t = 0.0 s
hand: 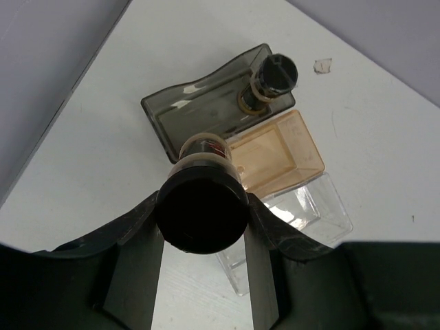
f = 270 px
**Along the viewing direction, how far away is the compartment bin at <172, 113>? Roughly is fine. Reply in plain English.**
Relative to the camera, the compartment bin at <172, 113> sits at a depth of 358 millimeters.

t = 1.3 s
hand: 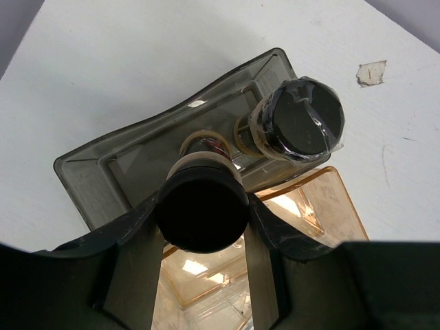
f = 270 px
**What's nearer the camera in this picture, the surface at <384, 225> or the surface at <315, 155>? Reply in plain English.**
Of the surface at <315, 155> and the surface at <384, 225>, the one nearer the lens is the surface at <315, 155>.

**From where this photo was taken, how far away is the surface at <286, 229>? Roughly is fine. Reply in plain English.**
In camera coordinates, the surface at <286, 229> has a depth of 93 millimeters.

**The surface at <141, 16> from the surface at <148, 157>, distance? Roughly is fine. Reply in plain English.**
The vector from the surface at <141, 16> to the surface at <148, 157> has a length of 117 millimeters.

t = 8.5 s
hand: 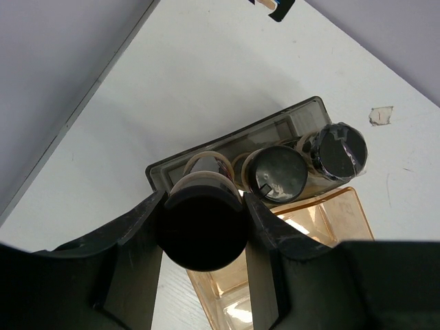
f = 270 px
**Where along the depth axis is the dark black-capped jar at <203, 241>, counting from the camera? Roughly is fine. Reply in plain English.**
Judging by eye, the dark black-capped jar at <203, 241> is 114 millimeters from the camera.

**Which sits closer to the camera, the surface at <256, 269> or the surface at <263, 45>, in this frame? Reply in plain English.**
Depth-wise, of the surface at <256, 269> and the surface at <263, 45>, the nearer is the surface at <256, 269>.

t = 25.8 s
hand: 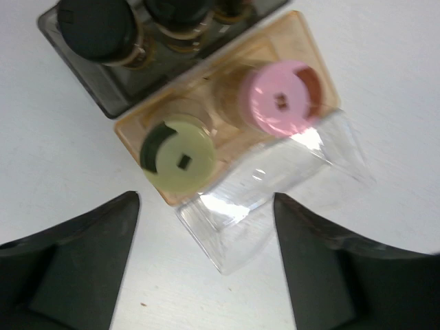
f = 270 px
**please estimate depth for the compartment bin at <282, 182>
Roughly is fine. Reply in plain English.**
The compartment bin at <282, 182> is at a depth of 296 millimeters.

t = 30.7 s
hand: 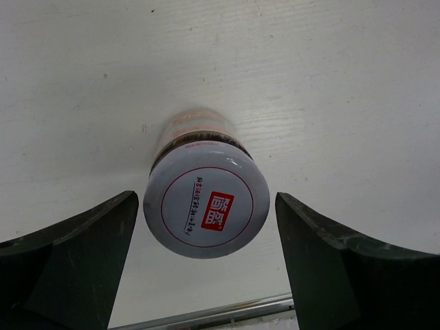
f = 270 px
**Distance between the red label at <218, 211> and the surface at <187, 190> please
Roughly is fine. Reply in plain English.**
The distance of the red label at <218, 211> from the surface at <187, 190> is about 18 millimeters.

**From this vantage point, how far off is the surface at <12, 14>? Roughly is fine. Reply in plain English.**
Seen from the camera, the surface at <12, 14> lies at a depth of 169 millimeters.

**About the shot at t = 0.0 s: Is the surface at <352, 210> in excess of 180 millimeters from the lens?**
yep

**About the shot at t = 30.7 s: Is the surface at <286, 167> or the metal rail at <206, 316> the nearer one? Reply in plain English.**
Comparing the surface at <286, 167> and the metal rail at <206, 316>, the smaller distance from the camera belongs to the surface at <286, 167>.

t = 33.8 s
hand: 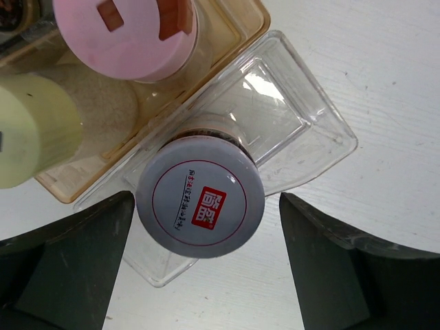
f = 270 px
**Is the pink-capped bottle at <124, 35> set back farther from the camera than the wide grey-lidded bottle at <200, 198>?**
nope

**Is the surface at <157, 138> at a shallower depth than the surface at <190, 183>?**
nope

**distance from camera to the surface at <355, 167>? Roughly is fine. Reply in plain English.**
The depth at the surface at <355, 167> is 222 millimeters.

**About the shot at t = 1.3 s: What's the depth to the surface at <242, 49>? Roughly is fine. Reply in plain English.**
The surface at <242, 49> sits 231 millimeters from the camera.

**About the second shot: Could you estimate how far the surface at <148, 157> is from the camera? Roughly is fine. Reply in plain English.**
The z-distance from the camera to the surface at <148, 157> is 230 millimeters.

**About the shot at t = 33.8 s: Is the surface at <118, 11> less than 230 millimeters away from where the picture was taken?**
yep

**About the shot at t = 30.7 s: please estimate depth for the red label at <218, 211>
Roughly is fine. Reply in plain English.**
The z-distance from the camera to the red label at <218, 211> is 130 millimeters.

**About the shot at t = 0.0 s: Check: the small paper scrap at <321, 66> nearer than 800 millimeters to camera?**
yep

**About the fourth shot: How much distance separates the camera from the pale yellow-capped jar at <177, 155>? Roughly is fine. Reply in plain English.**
Seen from the camera, the pale yellow-capped jar at <177, 155> lies at a depth of 163 millimeters.

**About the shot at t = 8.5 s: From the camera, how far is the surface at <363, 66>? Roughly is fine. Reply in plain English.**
The camera's distance to the surface at <363, 66> comes out to 301 millimeters.

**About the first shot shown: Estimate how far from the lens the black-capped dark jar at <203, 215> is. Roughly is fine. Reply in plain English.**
Seen from the camera, the black-capped dark jar at <203, 215> lies at a depth of 115 millimeters.

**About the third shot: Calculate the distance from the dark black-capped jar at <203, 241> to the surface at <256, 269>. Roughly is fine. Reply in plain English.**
A straight line from the dark black-capped jar at <203, 241> to the surface at <256, 269> would be 27 millimeters long.

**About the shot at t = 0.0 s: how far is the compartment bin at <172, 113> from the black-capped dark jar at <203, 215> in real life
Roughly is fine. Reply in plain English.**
The estimated distance from the compartment bin at <172, 113> to the black-capped dark jar at <203, 215> is 265 millimeters.

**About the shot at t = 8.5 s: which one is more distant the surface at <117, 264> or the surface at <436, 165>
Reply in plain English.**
Between the surface at <117, 264> and the surface at <436, 165>, the more distant from the lens is the surface at <436, 165>.

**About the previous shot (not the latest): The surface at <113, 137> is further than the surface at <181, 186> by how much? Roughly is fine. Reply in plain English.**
Relative to the surface at <181, 186>, the surface at <113, 137> is further back by 83 millimeters.

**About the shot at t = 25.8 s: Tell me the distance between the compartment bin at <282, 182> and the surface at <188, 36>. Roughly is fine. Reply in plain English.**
The straight-line distance between the compartment bin at <282, 182> and the surface at <188, 36> is 184 millimeters.

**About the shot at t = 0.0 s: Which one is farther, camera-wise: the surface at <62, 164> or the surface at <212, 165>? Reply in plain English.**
Ranking the surface at <62, 164> and the surface at <212, 165> by depth, the farther comes out as the surface at <62, 164>.

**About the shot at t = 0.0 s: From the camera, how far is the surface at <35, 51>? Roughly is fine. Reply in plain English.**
The z-distance from the camera to the surface at <35, 51> is 285 millimeters.

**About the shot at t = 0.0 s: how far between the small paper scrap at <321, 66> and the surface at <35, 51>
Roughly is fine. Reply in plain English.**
The distance of the small paper scrap at <321, 66> from the surface at <35, 51> is about 362 millimeters.

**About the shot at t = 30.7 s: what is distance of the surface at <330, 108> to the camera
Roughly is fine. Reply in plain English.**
Measured from the camera, the surface at <330, 108> is 216 millimeters away.

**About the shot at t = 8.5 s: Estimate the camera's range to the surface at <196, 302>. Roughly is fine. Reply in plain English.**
The distance from the camera to the surface at <196, 302> is 289 millimeters.

